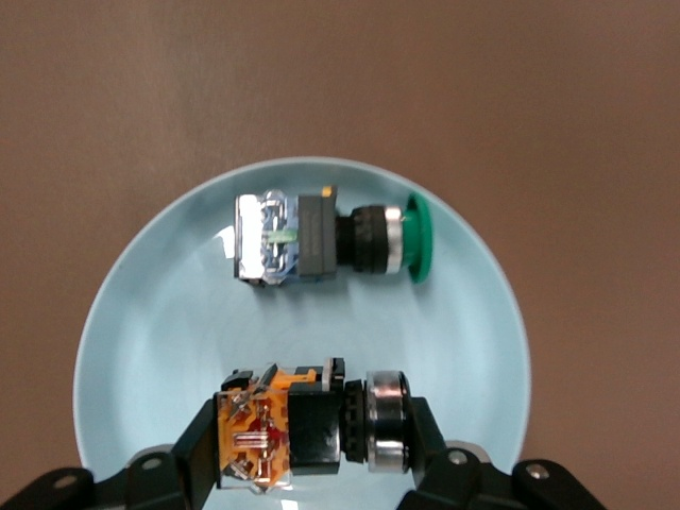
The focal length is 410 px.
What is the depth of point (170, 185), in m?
0.188
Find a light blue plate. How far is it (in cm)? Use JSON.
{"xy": [171, 324], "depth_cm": 17.9}
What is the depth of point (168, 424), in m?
0.175
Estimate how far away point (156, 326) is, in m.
0.178
